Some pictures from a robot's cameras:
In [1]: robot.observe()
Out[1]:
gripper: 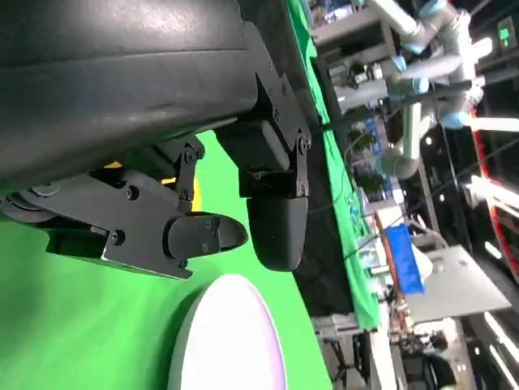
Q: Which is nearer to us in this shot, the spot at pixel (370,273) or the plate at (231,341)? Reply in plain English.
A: Of the spot at pixel (370,273) and the plate at (231,341), the shallower in depth is the plate at (231,341).
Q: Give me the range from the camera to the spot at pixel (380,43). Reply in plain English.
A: From where the picture was taken, the spot at pixel (380,43) is about 548 centimeters away.
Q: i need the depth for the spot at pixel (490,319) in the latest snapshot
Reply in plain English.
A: The spot at pixel (490,319) in the latest snapshot has a depth from the camera of 497 centimeters.
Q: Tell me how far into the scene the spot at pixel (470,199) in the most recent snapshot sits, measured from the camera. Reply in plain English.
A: The z-distance from the camera to the spot at pixel (470,199) in the most recent snapshot is 550 centimeters.
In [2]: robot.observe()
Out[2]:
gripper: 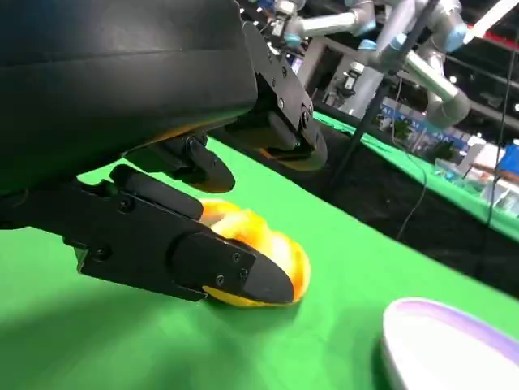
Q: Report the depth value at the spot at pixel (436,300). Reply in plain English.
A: The estimated depth of the spot at pixel (436,300) from the camera is 35 centimeters.
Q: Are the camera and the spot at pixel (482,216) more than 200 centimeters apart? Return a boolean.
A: False
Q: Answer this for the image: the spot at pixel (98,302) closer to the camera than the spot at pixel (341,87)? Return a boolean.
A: True
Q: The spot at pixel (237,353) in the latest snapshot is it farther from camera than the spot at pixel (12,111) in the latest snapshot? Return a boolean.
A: True
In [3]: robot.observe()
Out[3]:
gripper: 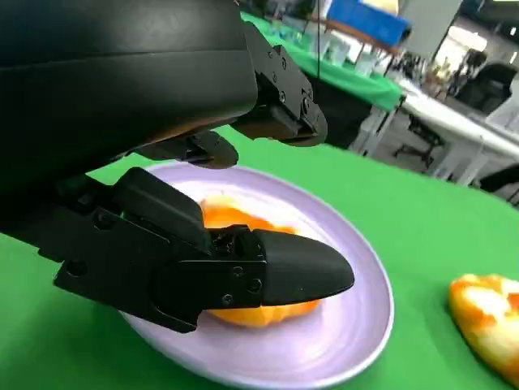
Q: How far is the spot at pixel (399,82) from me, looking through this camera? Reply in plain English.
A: The camera is separated from the spot at pixel (399,82) by 126 centimeters.
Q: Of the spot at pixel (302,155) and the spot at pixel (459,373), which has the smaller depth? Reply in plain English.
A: Between the spot at pixel (302,155) and the spot at pixel (459,373), the lens is nearest to the spot at pixel (459,373).
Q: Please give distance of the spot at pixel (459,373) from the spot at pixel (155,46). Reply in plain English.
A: The actual distance between the spot at pixel (459,373) and the spot at pixel (155,46) is close to 25 centimeters.
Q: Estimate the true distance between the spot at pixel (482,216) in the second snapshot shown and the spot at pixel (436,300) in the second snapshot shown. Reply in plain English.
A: The real-world distance between the spot at pixel (482,216) in the second snapshot shown and the spot at pixel (436,300) in the second snapshot shown is approximately 62 centimeters.
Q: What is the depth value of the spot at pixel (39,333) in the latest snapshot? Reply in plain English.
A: Seen from the camera, the spot at pixel (39,333) in the latest snapshot lies at a depth of 14 centimeters.
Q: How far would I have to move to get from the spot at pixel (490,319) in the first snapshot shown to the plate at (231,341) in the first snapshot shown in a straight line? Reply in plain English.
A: Taking depth into account, the spot at pixel (490,319) in the first snapshot shown and the plate at (231,341) in the first snapshot shown are 616 centimeters apart.
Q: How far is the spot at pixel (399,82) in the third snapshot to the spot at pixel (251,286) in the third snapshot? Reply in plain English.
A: The spot at pixel (251,286) in the third snapshot lies at a distance from the spot at pixel (399,82) in the third snapshot of about 137 centimeters.
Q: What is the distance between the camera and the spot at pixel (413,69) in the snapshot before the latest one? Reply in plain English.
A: As far as I can tell, the spot at pixel (413,69) in the snapshot before the latest one is 143 centimeters from the camera.
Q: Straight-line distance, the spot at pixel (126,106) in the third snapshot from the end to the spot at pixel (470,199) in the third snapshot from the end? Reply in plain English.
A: The spot at pixel (126,106) in the third snapshot from the end and the spot at pixel (470,199) in the third snapshot from the end sit about 653 centimeters from each other.
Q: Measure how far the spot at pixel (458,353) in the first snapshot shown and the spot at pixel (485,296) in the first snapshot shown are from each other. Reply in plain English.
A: Measured in 3D, the distance from the spot at pixel (458,353) in the first snapshot shown to the spot at pixel (485,296) in the first snapshot shown is 477 centimeters.
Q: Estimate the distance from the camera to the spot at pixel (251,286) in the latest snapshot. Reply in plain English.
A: The camera is separated from the spot at pixel (251,286) in the latest snapshot by 10 centimeters.
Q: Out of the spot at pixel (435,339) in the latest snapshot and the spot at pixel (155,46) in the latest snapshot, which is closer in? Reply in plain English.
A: Comparing the spot at pixel (435,339) in the latest snapshot with the spot at pixel (155,46) in the latest snapshot, the nearer to the camera is the spot at pixel (155,46) in the latest snapshot.
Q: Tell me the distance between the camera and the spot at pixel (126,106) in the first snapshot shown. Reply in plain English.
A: From where the picture was taken, the spot at pixel (126,106) in the first snapshot shown is about 6 centimeters away.
